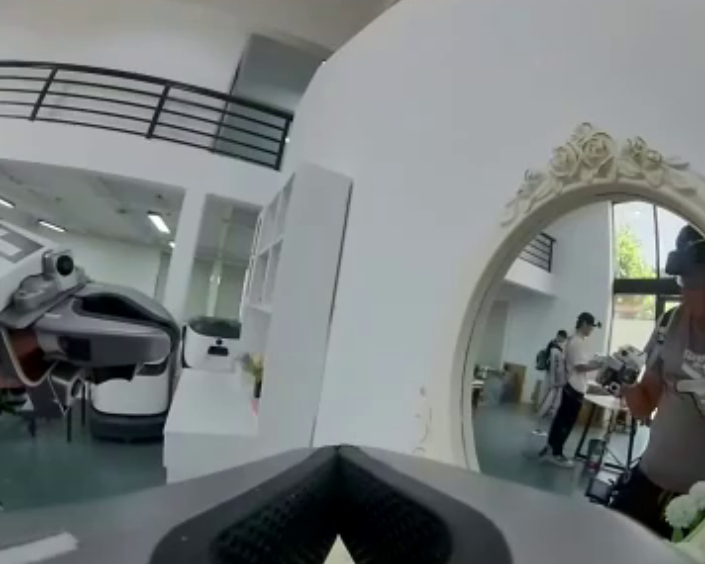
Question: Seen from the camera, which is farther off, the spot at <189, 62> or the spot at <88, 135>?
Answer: the spot at <189, 62>

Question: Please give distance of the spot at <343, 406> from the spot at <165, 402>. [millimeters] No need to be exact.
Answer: ~2055 mm

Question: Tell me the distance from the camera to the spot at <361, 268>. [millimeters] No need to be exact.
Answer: ~1035 mm

